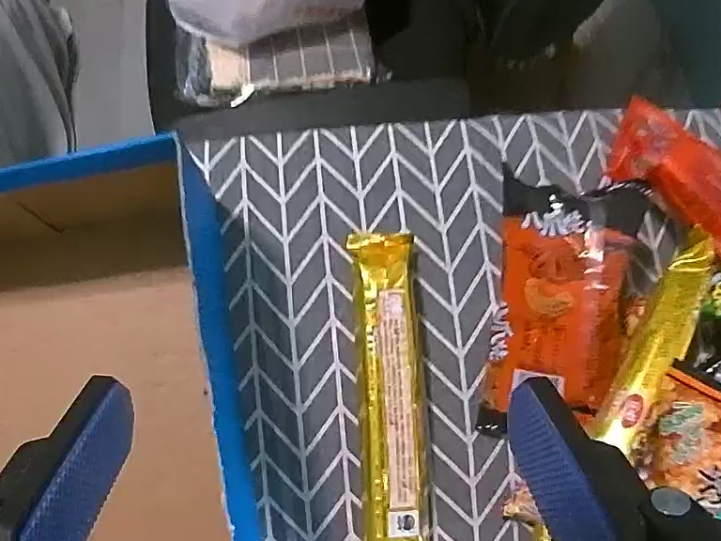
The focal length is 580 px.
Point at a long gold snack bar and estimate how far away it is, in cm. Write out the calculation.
Pixel: (394, 403)
Endpoints: (361, 405), (424, 402)
Span in pixels = sqrt((424 - 361)**2 + (405 - 402)**2) = 63 px
Actual span ~ 3.8 cm
Distance from the camera = focal length * actual span / span in pixels = 580 * 3.8 / 63 = 35.0 cm
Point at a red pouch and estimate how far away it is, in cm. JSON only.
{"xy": [692, 182], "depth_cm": 33.4}
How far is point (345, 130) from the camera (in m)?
0.420
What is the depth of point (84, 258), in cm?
39.5
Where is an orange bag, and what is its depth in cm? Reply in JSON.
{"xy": [556, 300], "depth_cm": 31.3}
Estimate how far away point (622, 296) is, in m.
0.314
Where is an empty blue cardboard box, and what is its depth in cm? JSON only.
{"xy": [82, 347], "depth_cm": 37.8}
